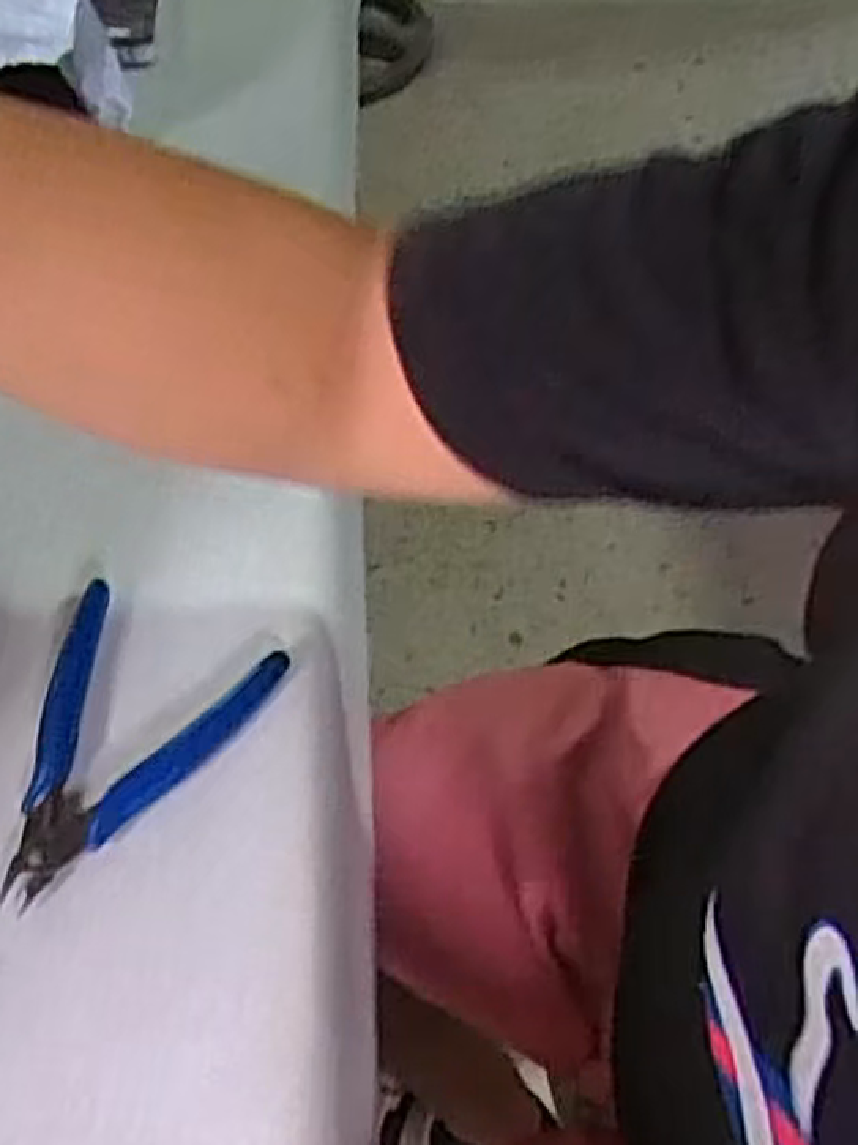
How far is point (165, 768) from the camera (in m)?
0.429
